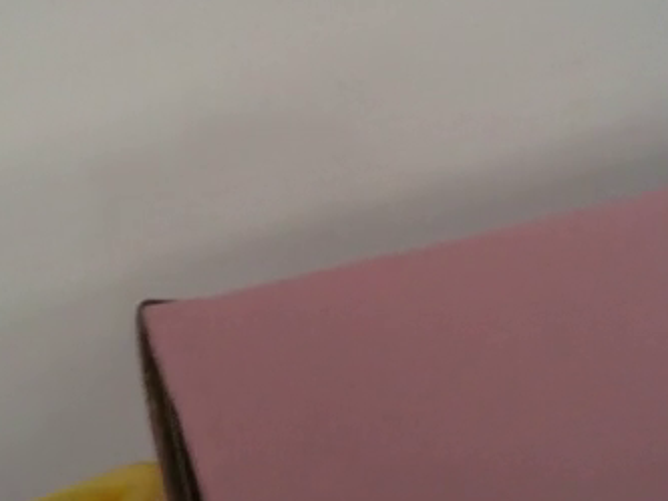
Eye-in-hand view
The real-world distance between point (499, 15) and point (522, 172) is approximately 2.3 in.
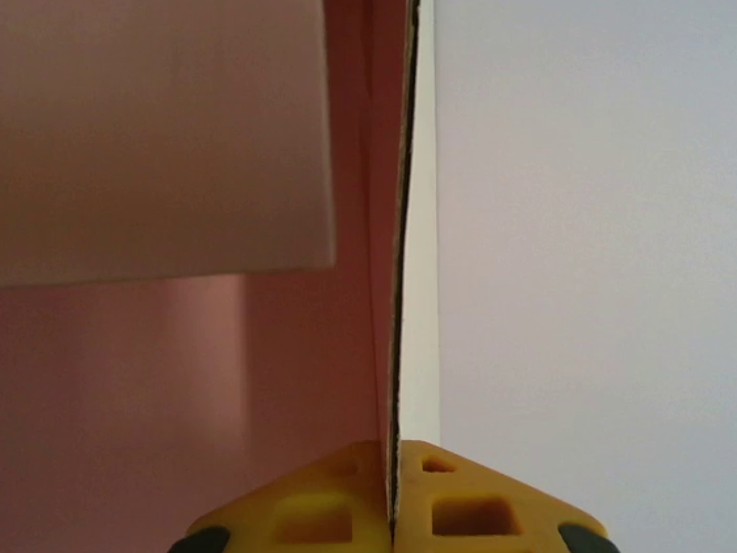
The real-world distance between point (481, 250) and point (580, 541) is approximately 17.9 in.
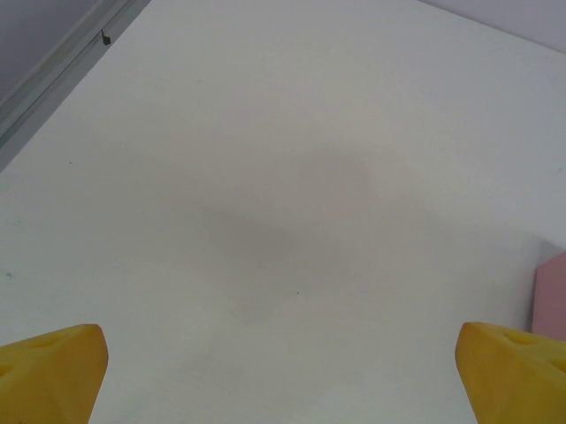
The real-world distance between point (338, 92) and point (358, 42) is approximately 3.7 in.
